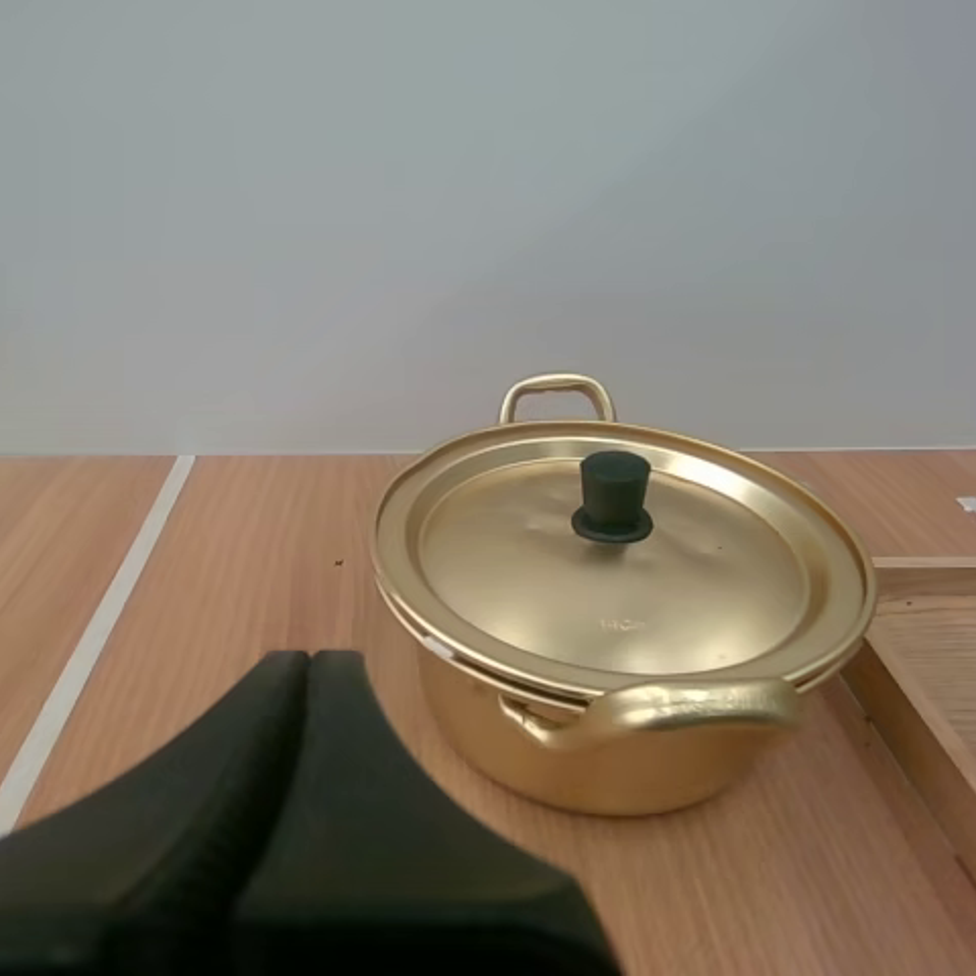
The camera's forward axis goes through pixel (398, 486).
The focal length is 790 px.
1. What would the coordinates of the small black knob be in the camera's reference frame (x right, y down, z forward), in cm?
(7.1, 0.3, 26.4)
